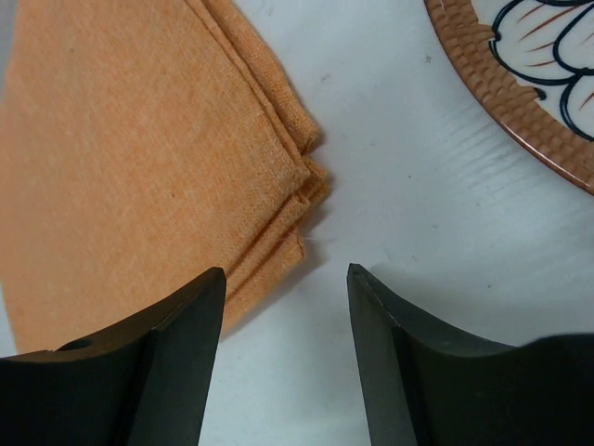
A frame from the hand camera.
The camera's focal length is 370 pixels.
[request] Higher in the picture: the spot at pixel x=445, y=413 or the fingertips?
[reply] the fingertips
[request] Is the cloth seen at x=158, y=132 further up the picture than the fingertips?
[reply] yes
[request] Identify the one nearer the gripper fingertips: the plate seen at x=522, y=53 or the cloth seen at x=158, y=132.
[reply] plate
